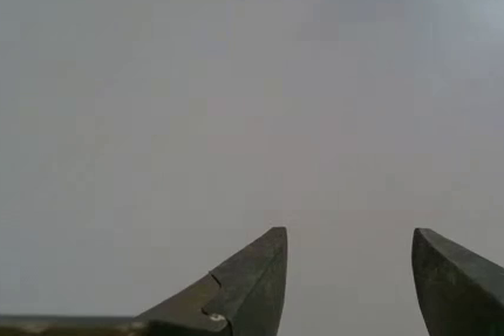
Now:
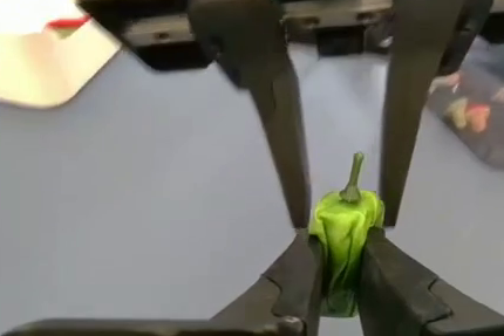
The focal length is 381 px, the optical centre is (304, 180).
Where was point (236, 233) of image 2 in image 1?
[360, 63]
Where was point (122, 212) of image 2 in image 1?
[241, 19]
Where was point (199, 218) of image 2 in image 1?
[322, 40]
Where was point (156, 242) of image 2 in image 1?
[274, 56]
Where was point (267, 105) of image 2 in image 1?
moved
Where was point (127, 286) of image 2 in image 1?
[243, 93]
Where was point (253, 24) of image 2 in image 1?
moved
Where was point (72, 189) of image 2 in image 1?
out of view
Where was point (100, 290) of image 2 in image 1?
[216, 91]
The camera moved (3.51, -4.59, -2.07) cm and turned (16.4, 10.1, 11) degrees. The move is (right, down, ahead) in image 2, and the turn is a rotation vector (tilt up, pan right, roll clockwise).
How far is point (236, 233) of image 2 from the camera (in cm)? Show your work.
Same point in image 1: (360, 63)
Lens distortion: small
Corrected for the turn = (360, 63) rotated by (-16.4, -10.1, -11) degrees = (279, 174)
Disparity in y = 174 − 233 = -59 px
Pixels from centre = 174 − 180 = -6 px
Depth = (focal length × move down − pixels from centre × move ahead) ÷ disparity = (381 × (-4.59) − (-6) × (-2.07)) ÷ (-59) = (-1748.79 − 12.42) ÷ (-59) = -1761.21 ÷ (-59) = 29.9 cm
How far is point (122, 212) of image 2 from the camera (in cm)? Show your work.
Same point in image 1: (241, 19)
Lens distortion: small
Corrected for the turn = (241, 19) rotated by (-16.4, -10.1, -11) degrees = (157, 152)
Disparity in y = 152 − 212 = -60 px
Pixels from centre = 152 − 180 = -28 px
Depth = (focal length × move down − pixels from centre × move ahead) ÷ disparity = (381 × (-4.59) − (-28) × (-2.07)) ÷ (-60) = (-1748.79 − 57.96) ÷ (-60) = -1806.75 ÷ (-60) = 30.1 cm
